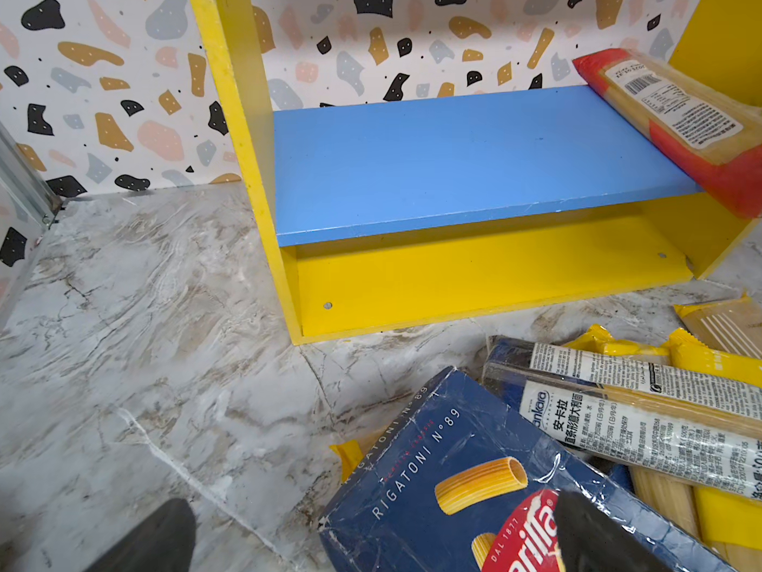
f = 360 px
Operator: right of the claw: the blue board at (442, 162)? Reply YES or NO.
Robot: YES
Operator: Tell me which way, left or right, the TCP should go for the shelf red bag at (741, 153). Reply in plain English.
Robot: Measured against the claw, the shelf red bag at (741, 153) lies right.
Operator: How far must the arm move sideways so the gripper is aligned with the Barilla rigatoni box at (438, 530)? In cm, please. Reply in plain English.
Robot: Centering the tool tip on the Barilla rigatoni box at (438, 530) calls for a sideways translation of 4 centimeters to the right.
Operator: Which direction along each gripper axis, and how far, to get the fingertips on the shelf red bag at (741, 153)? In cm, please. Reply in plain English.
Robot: The fingertips will meet the shelf red bag at (741, 153) after a gripper-frame move of 31 centimeters to the right, 6 centimeters up and 26 centimeters forward.
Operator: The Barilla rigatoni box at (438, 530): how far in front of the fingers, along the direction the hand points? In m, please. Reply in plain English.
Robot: Moving straight along its axis, the tool tip reaches the level of the Barilla rigatoni box at (438, 530) after 0.08 meters.
